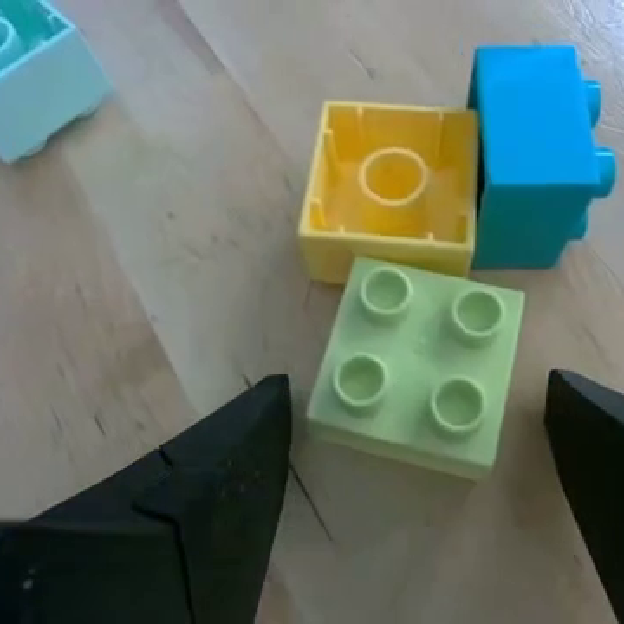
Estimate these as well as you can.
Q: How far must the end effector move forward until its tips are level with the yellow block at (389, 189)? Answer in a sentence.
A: Along the tool axis, the yellow block at (389, 189) sits beyond the tool tip by 1.9 cm.
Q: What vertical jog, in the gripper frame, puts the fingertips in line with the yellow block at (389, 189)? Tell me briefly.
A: Move the gripper 3.9 cm up.
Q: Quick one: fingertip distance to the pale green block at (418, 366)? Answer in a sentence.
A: From the end effector fingertips to the pale green block at (418, 366) it is 1.7 cm.
